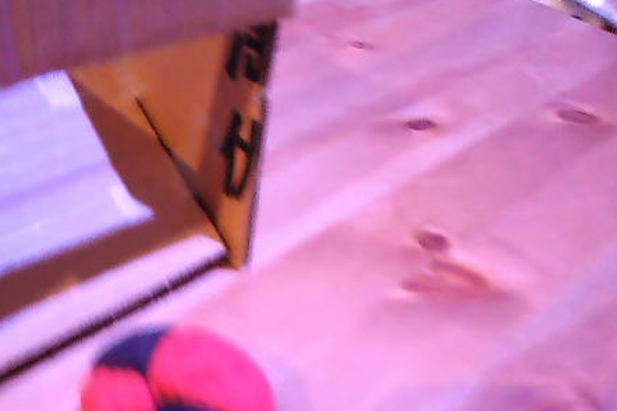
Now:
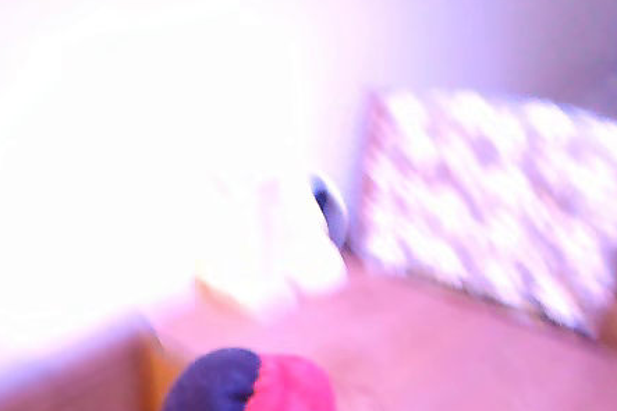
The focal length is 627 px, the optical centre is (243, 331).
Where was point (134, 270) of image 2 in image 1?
out of view
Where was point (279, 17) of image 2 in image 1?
out of view
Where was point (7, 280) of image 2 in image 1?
out of view
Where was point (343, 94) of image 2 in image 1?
out of view
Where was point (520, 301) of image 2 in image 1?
out of view
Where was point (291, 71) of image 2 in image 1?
out of view
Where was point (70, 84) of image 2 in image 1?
out of view
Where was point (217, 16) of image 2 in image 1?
out of view
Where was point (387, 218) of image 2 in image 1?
out of view
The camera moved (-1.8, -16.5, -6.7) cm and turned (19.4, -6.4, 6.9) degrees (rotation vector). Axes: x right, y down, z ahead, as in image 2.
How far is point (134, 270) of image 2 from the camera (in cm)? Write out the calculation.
In image 1: out of view, so can't triangulate
Depth ≈ 58.3 cm
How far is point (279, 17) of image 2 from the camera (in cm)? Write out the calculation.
In image 1: out of view, so can't triangulate
Depth ≈ 60.2 cm
